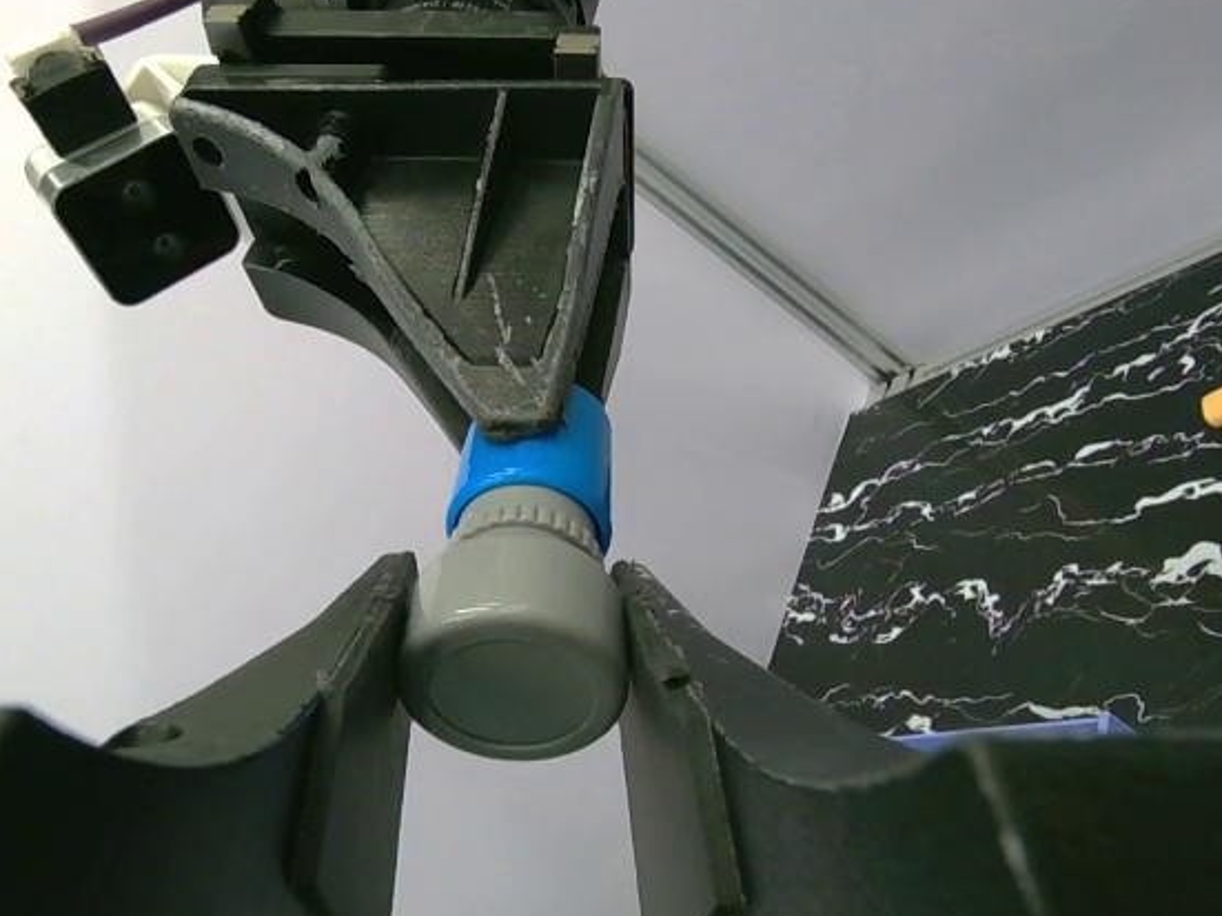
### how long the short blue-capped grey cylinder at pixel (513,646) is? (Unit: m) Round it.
0.05m.

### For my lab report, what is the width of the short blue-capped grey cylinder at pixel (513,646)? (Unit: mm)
27mm.

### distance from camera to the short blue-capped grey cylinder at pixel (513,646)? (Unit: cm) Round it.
11cm.

